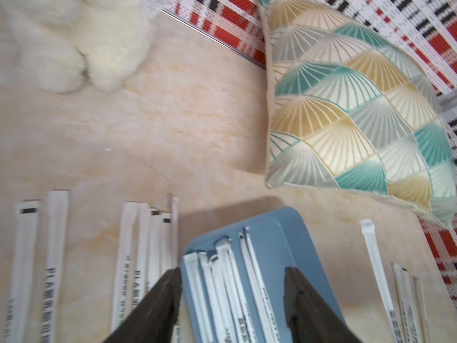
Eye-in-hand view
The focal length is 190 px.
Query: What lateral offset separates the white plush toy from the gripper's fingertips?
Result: left by 6.9 inches
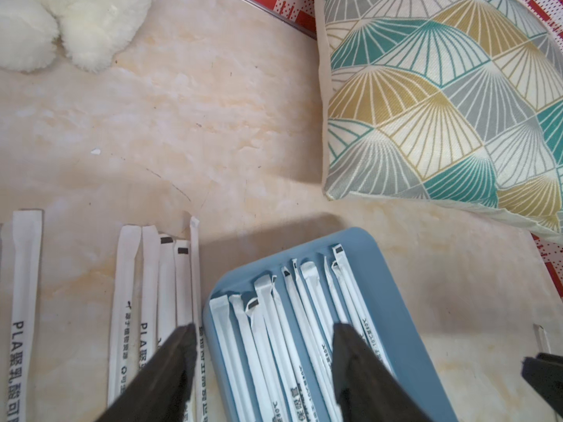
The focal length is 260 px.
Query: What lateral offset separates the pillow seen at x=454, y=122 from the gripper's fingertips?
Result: right by 7.0 inches
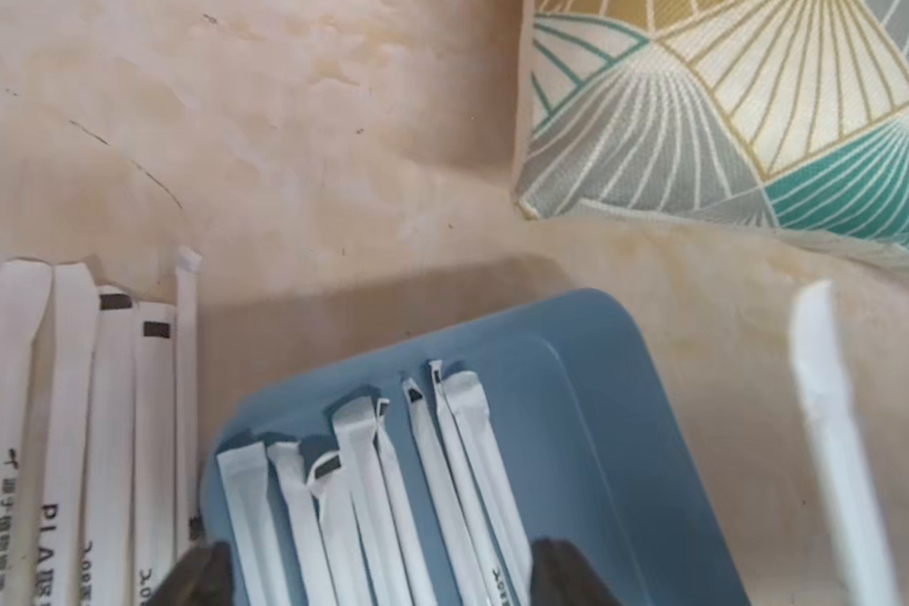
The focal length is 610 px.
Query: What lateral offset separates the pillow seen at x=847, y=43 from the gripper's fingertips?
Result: right by 6.7 inches
